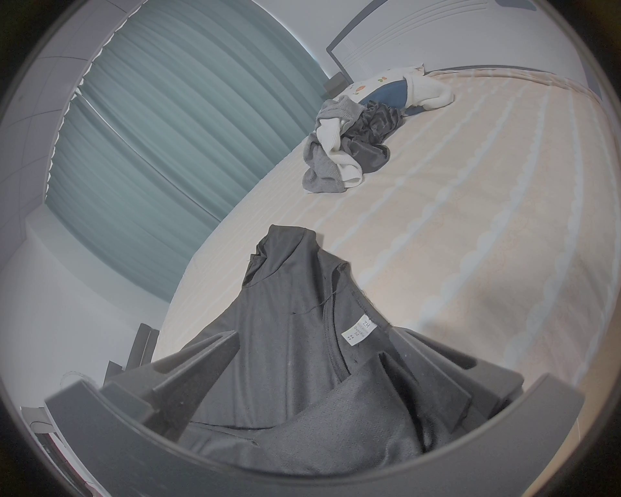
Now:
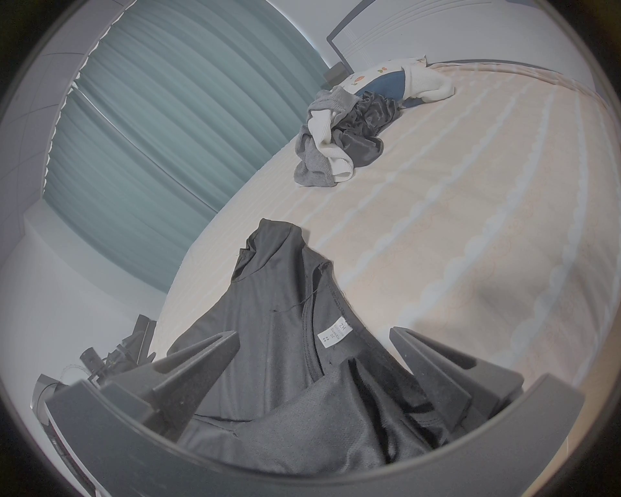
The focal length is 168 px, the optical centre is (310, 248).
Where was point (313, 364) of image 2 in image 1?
[339, 364]
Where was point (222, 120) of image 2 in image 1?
[224, 130]
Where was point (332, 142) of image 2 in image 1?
[341, 149]
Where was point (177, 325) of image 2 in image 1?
[182, 333]
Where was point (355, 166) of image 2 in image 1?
[364, 172]
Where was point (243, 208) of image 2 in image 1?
[248, 216]
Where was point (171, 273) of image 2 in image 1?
[173, 283]
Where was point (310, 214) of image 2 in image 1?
[322, 218]
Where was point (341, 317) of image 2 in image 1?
[363, 315]
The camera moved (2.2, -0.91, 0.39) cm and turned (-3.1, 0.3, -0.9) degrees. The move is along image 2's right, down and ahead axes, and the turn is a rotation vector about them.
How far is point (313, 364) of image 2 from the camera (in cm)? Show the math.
Match in image 1: (339, 364)
Lens distortion: too large to triangulate
Depth: about 14.3 cm
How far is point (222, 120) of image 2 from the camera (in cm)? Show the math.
Match in image 1: (224, 130)
Lens distortion: too large to triangulate
Depth: about 112.5 cm
